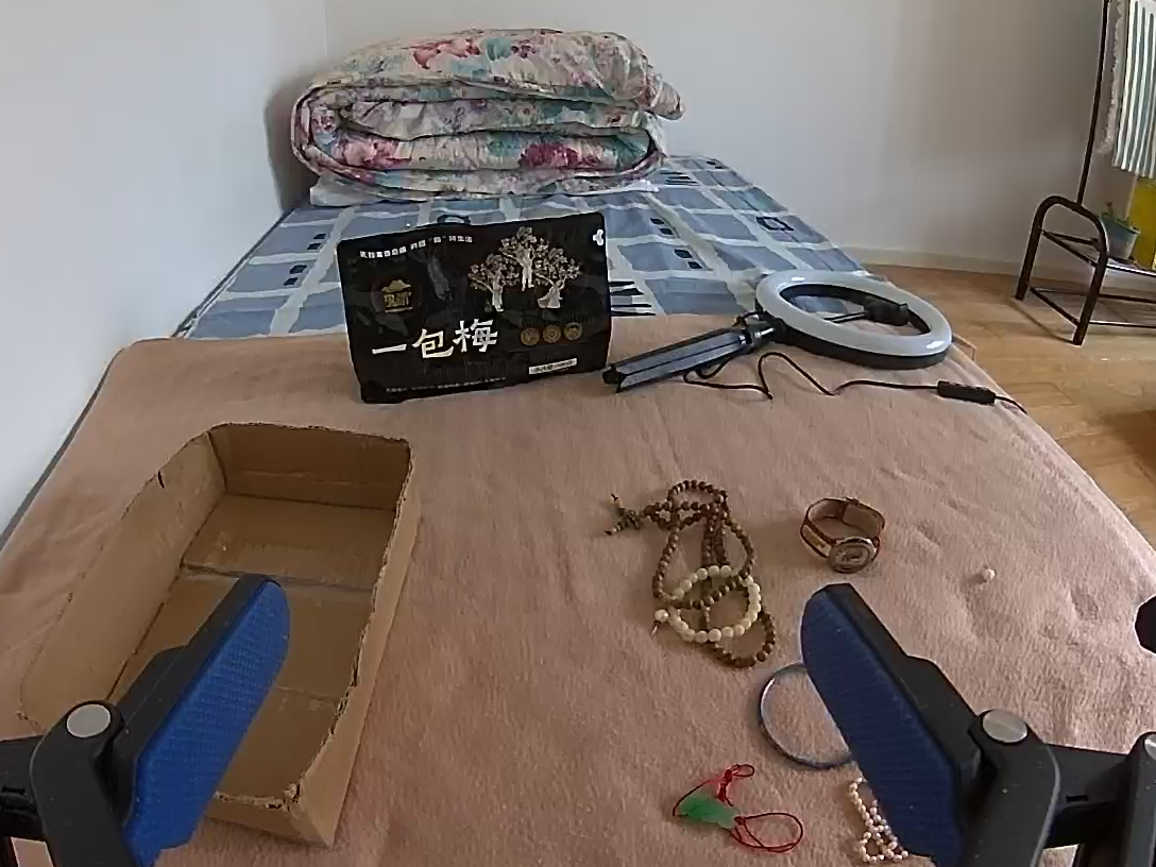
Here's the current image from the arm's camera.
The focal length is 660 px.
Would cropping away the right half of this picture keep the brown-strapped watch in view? no
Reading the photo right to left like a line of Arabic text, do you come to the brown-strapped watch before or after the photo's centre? before
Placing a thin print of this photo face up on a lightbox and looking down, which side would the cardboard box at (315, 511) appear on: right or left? left
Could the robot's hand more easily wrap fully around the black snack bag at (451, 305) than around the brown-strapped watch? no
